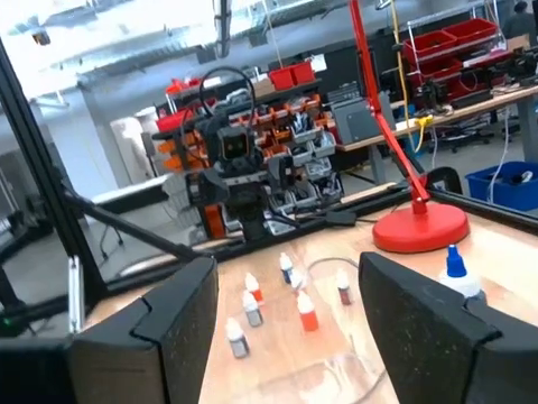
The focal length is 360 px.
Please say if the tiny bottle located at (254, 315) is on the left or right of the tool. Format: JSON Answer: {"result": "left"}
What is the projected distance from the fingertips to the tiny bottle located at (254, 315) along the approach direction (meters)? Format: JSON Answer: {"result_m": 0.302}
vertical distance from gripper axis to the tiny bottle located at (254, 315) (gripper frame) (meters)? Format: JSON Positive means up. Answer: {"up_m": -0.254}
